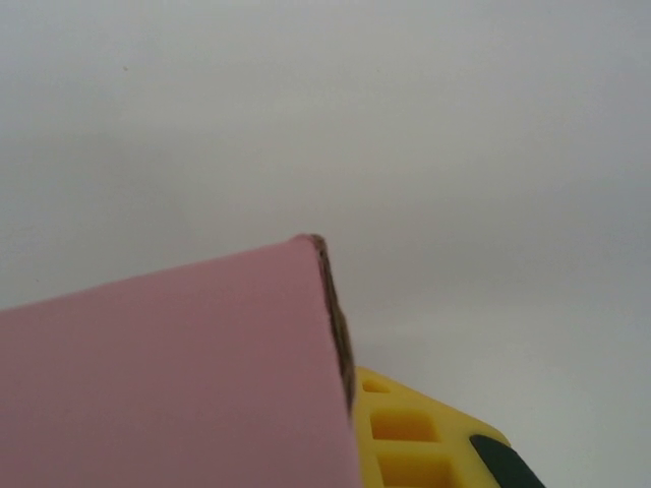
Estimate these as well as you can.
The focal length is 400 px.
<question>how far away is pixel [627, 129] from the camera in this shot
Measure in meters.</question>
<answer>0.297 m</answer>
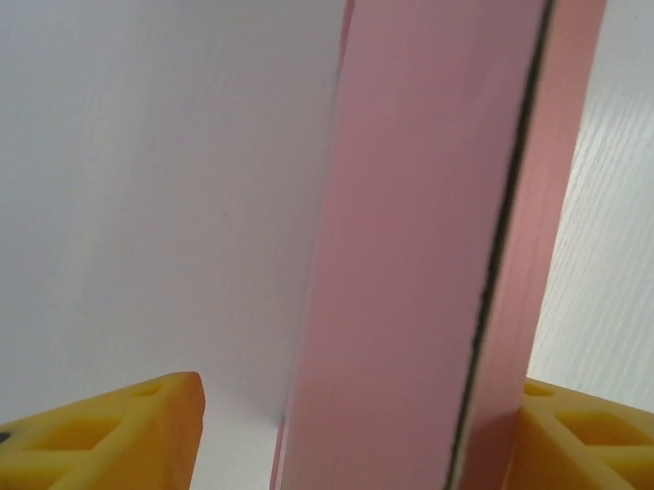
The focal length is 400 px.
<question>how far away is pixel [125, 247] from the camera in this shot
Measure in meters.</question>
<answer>0.166 m</answer>
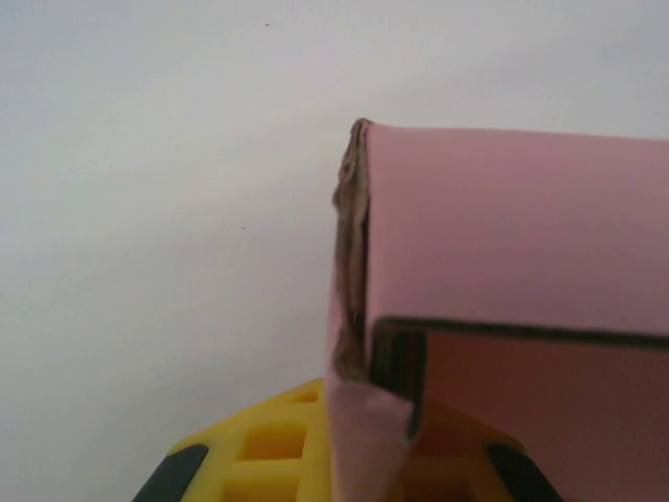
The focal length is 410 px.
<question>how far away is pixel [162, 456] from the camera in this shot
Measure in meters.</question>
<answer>0.124 m</answer>
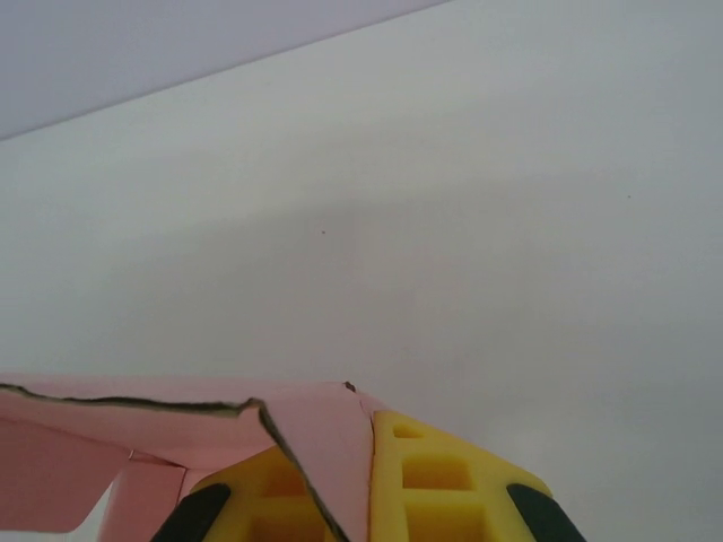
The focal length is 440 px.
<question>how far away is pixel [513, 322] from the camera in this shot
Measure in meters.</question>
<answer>0.218 m</answer>
